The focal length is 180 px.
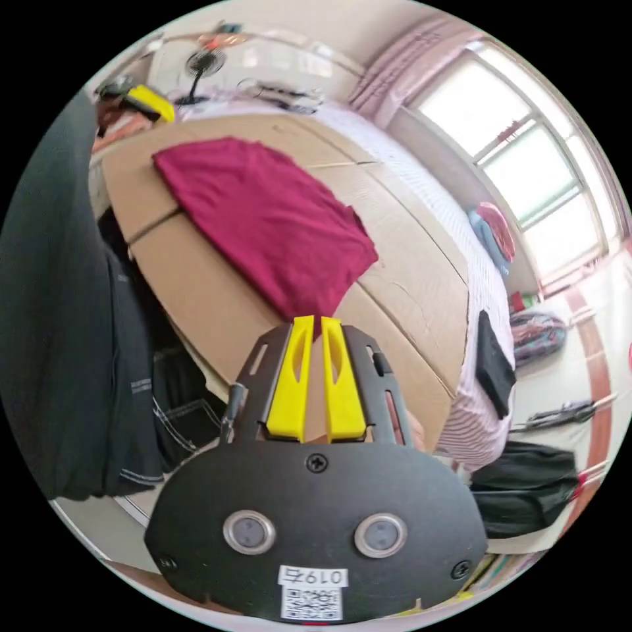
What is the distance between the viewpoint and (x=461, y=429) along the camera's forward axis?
1.947ft

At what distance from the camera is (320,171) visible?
57.1cm

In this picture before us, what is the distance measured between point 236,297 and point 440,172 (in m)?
3.450

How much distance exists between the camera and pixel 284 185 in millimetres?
420

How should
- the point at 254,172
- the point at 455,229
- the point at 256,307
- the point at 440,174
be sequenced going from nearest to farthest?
1. the point at 256,307
2. the point at 254,172
3. the point at 455,229
4. the point at 440,174

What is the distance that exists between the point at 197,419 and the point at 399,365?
0.439 metres

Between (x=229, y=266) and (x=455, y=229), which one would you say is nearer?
(x=229, y=266)

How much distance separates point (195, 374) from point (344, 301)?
1.075 ft

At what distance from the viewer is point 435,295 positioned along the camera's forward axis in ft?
1.971

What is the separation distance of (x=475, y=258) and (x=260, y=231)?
1806mm

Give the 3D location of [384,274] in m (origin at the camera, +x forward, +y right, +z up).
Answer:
(0.493, 0.195, 0.125)

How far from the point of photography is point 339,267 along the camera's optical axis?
38.2cm

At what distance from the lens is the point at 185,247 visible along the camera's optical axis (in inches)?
11.54

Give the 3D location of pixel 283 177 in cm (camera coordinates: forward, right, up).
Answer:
(43.1, -9.3, 40.3)

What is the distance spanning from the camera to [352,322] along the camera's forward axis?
0.391m

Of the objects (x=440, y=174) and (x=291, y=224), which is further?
(x=440, y=174)

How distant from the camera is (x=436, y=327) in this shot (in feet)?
1.759

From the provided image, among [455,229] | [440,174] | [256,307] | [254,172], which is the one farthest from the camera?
[440,174]

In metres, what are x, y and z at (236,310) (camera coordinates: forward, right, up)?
(0.303, -0.139, 0.015)

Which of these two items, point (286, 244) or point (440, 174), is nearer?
point (286, 244)

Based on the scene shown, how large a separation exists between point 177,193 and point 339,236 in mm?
410

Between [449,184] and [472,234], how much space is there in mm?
1198

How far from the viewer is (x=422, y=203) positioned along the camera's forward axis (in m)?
0.983
